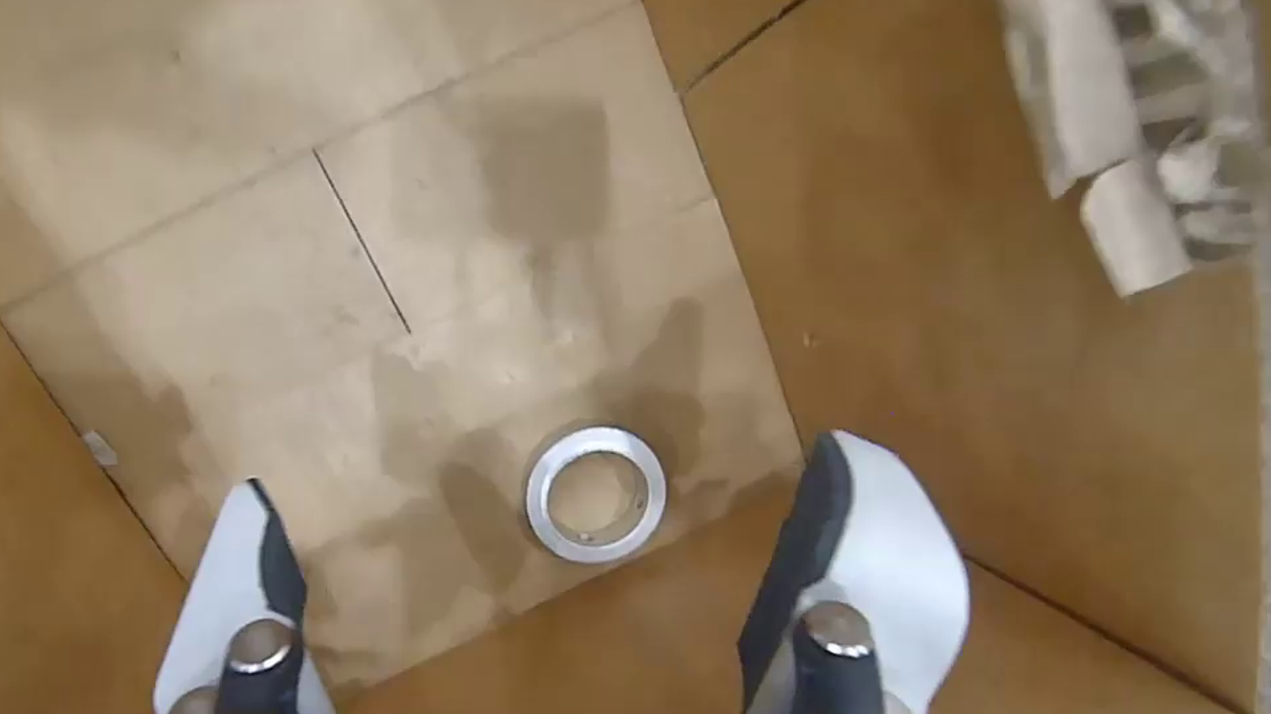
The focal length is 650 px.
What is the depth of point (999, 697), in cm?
14.0
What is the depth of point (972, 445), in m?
0.152
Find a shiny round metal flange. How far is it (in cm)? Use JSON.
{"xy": [612, 542], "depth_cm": 24.0}
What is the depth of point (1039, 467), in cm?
13.4
